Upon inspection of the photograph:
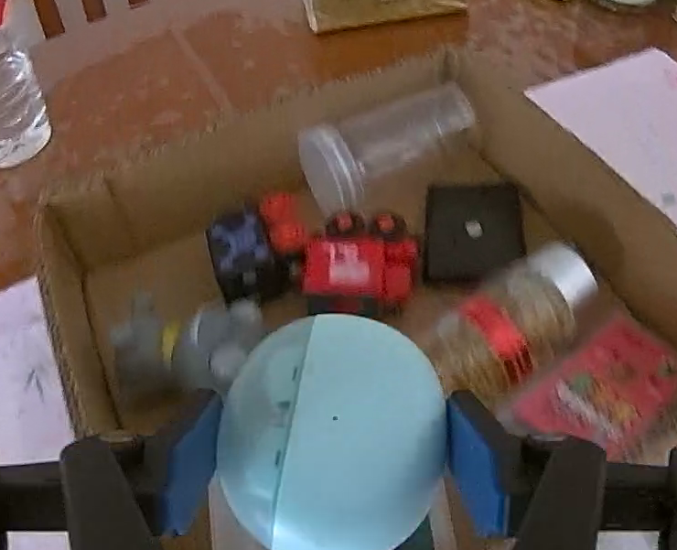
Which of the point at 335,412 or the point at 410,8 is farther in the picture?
the point at 410,8

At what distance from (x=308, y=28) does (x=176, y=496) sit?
1.584 ft

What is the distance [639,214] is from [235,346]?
181mm

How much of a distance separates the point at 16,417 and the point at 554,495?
299 millimetres

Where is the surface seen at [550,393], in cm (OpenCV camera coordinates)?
(8.5, 4.8, 26.2)

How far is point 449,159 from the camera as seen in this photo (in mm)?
391

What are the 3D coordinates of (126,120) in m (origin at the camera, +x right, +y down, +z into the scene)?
(-0.152, -0.110, 0.465)

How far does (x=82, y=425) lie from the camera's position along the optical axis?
23.0cm

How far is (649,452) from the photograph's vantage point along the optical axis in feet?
0.654

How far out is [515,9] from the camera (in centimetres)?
52.7

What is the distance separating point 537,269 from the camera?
27.6cm

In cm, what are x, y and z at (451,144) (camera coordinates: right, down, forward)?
(6.1, -7.0, 36.0)

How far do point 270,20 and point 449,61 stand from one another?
22.6 centimetres

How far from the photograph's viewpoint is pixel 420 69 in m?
0.366

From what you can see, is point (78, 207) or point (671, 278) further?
point (78, 207)

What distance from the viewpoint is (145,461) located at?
10.6 centimetres

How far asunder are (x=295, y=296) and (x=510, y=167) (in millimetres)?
140

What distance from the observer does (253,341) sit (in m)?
0.273

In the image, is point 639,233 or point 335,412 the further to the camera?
point 639,233

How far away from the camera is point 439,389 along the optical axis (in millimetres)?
145

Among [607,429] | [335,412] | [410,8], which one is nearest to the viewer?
[335,412]

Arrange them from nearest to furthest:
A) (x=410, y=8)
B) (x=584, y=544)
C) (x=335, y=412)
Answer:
(x=584, y=544)
(x=335, y=412)
(x=410, y=8)

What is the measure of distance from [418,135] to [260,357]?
0.746ft
